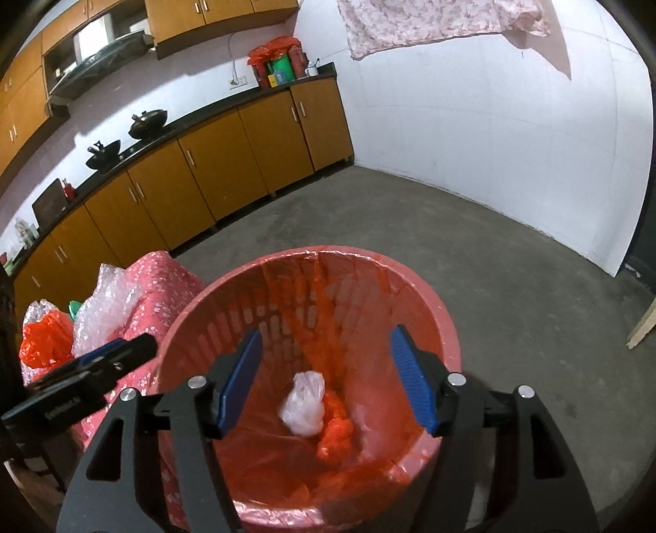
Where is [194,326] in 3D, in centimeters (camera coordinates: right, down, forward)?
(-15.1, 6.8, 25.2)

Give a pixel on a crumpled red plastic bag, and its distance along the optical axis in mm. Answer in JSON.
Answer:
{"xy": [334, 435], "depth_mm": 290}

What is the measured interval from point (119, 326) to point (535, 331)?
3.269ft

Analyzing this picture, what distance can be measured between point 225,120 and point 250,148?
0.26 metres

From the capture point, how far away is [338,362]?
1.184ft

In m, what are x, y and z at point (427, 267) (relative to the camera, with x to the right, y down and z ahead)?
(0.375, 0.004, 0.906)

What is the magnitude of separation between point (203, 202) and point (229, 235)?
0.29 metres

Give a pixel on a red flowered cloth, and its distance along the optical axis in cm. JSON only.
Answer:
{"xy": [164, 279], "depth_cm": 37.2}

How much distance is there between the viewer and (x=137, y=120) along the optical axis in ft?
3.40

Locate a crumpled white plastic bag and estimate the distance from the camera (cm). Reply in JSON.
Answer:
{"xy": [304, 404], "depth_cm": 31.4}

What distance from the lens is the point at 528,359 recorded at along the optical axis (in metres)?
0.52

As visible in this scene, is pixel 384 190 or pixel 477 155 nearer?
pixel 477 155

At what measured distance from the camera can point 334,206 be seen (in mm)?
1459

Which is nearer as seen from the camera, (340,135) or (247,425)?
(247,425)

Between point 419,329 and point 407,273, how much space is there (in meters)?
0.05

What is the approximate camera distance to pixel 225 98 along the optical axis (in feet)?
5.25

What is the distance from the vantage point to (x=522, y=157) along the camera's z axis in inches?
29.75

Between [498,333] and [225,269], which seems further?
[225,269]

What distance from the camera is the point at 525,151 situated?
725 mm

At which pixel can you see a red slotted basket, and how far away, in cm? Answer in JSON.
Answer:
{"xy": [443, 312], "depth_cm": 18.2}

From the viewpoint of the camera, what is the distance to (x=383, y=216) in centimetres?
125.0
